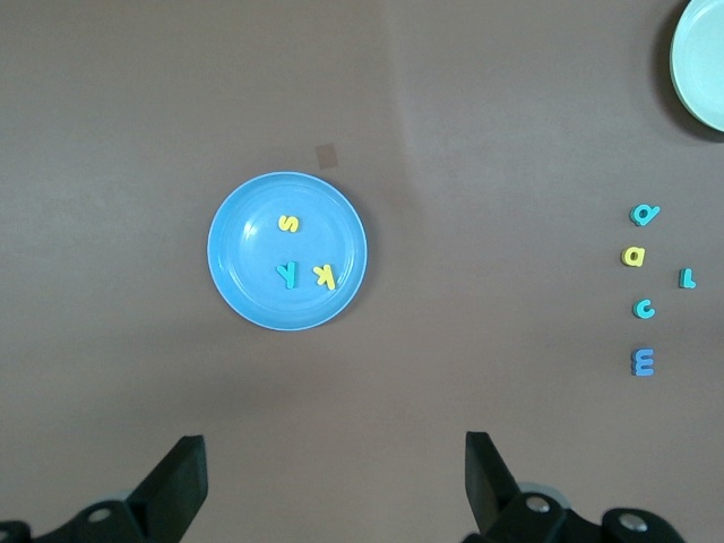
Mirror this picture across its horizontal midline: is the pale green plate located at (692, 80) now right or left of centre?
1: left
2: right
2
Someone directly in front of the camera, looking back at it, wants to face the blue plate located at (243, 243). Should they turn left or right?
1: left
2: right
2
